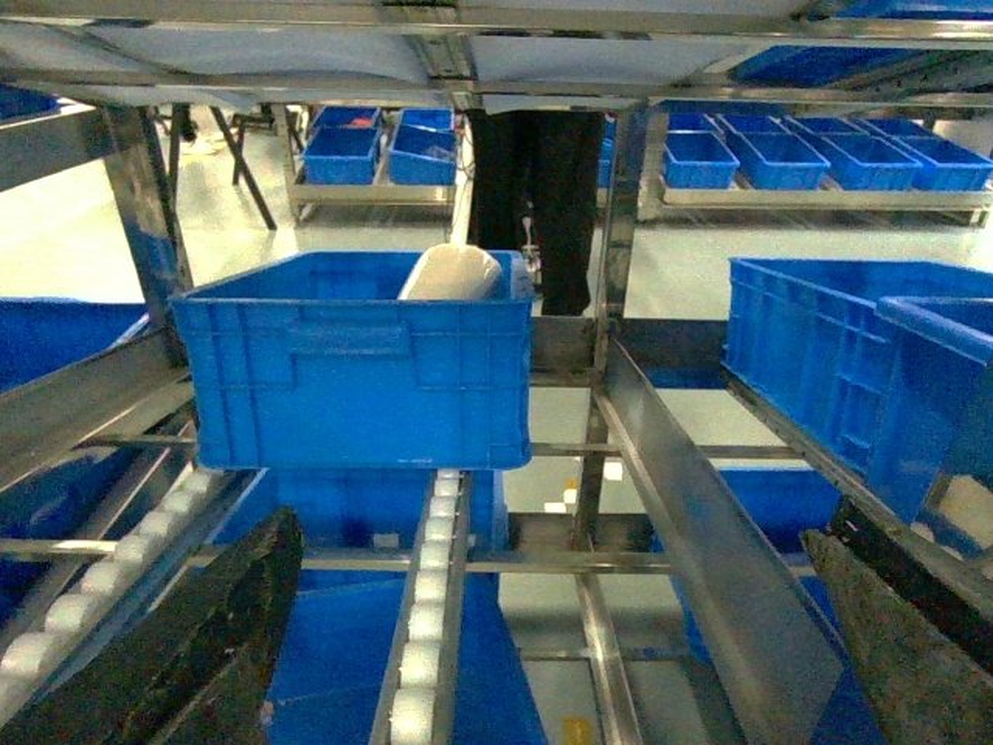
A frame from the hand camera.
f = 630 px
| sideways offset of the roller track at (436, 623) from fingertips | Left 0.055 m |
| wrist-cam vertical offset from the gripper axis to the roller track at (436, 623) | Down 0.266 m |
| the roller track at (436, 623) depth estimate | 0.404 m |
